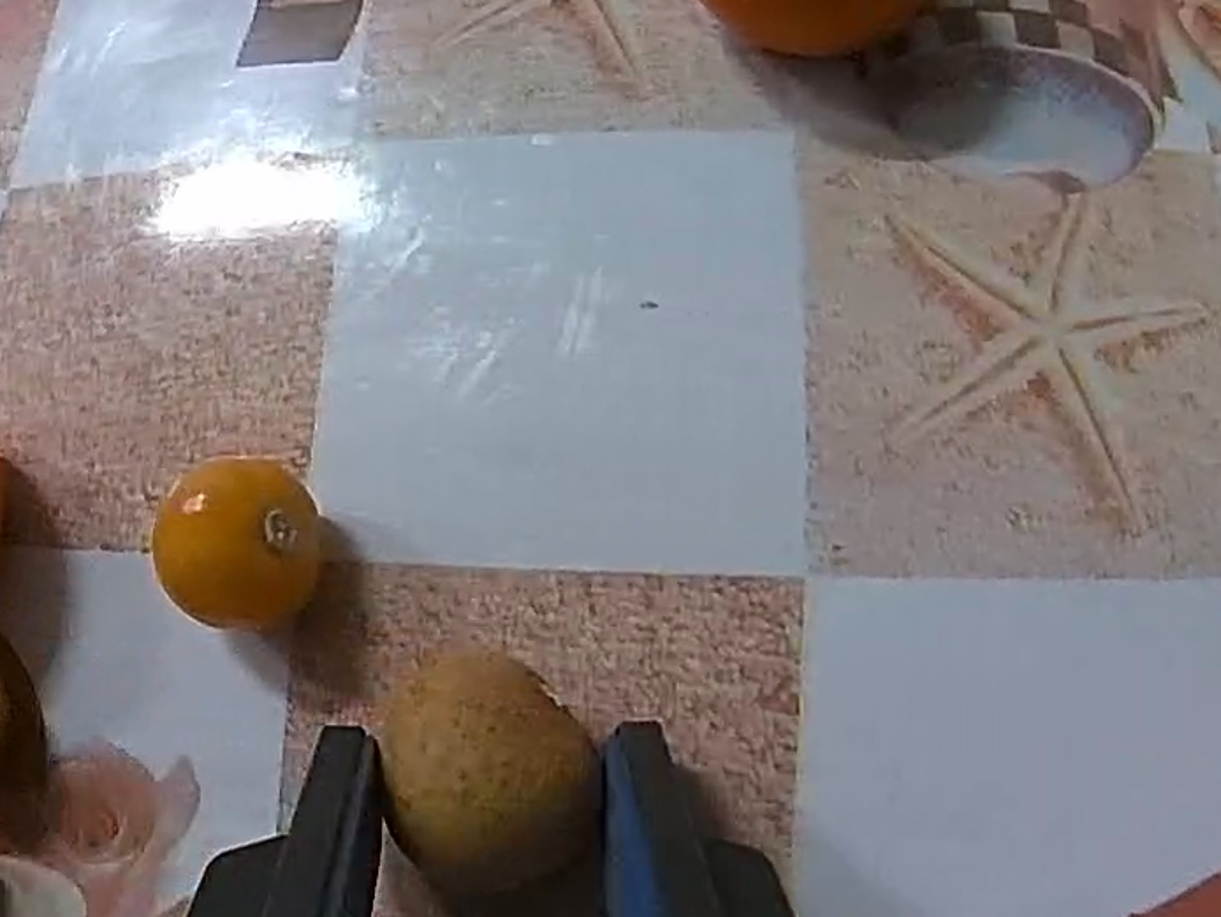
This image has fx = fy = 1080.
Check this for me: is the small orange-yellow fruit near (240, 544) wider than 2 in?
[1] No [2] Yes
1

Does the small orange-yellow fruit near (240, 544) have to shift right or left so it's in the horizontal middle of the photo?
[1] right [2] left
1

